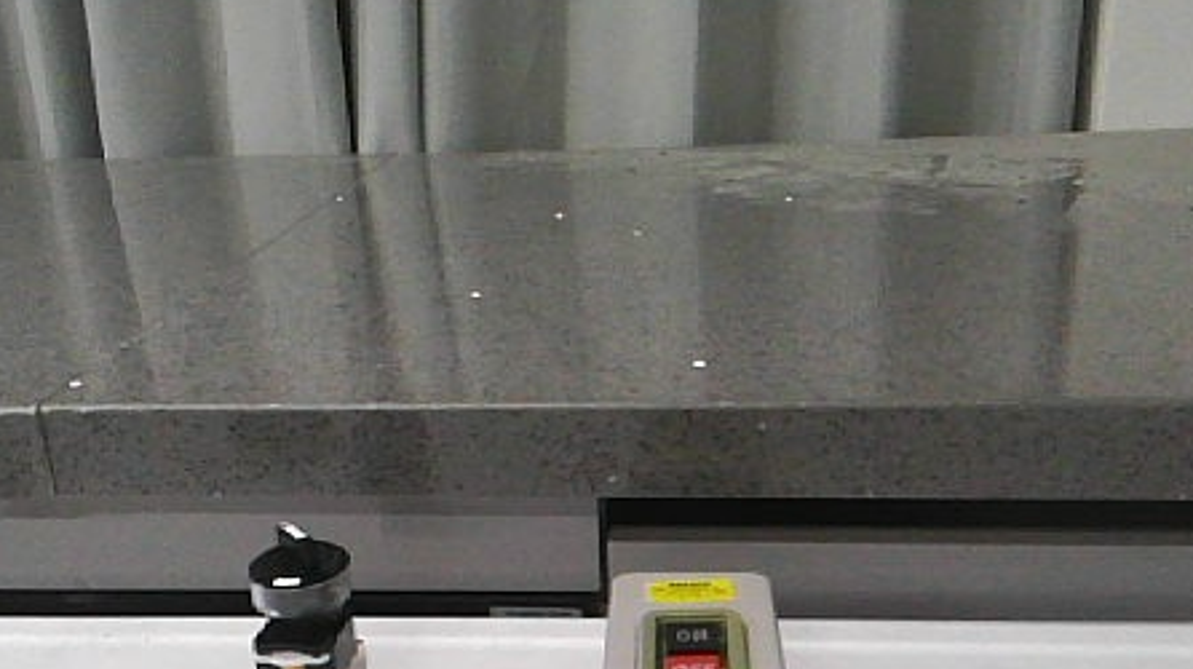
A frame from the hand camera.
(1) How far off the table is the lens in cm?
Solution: Around 27.0 centimeters.
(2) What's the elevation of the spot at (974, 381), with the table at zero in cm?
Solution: Around 9.4 centimeters.
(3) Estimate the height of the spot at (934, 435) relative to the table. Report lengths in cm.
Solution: Around 8.4 centimeters.
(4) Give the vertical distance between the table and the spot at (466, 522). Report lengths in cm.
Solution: Around 3.9 centimeters.
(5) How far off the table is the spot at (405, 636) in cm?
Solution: Around 0.0 centimeters.
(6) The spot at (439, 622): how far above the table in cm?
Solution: Around 0.0 centimeters.
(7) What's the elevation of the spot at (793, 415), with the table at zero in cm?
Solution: Around 9.1 centimeters.
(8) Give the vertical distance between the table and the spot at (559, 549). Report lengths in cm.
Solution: Around 2.6 centimeters.
